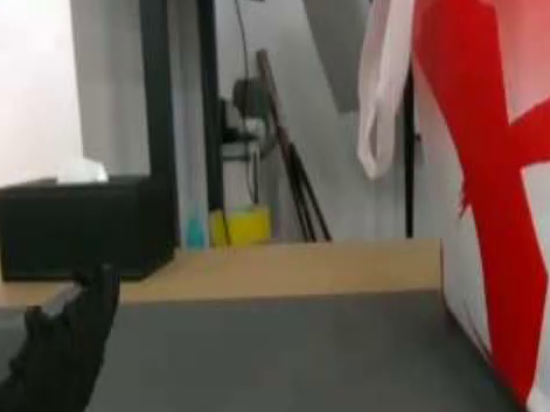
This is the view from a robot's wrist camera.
measured distance the surface at (466, 167) to the surface at (39, 264)	23 inches
distance camera to the bag at (541, 98)	12 inches
depth to the surface at (466, 167)	14 inches
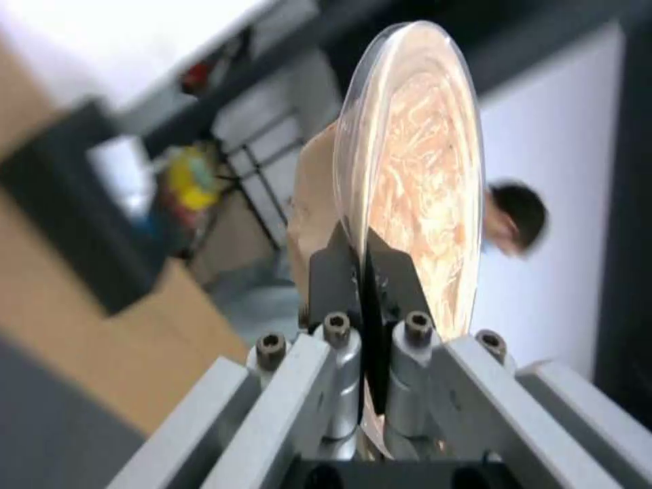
measured distance the surface at (132, 337) to the bowl at (414, 170)	19 inches
distance camera to the bowl at (414, 170)	8 inches
depth to the surface at (183, 303)	25 inches
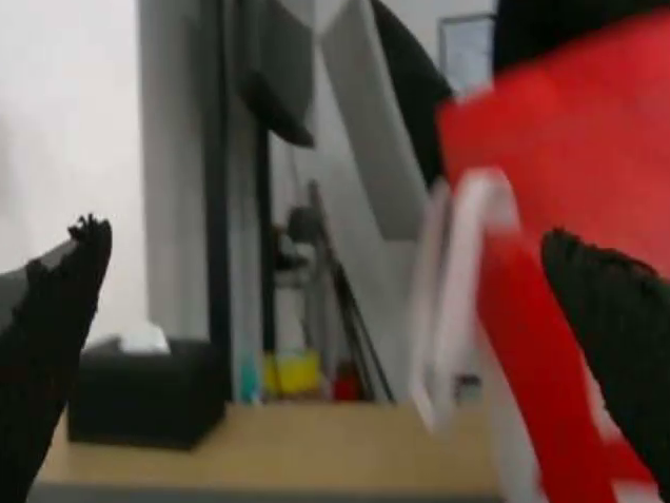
measured distance the surface at (2, 168) to the takeout bag at (577, 175)	36 inches
distance camera to the takeout bag at (577, 175)	10 inches
depth to the surface at (312, 265)	90 inches
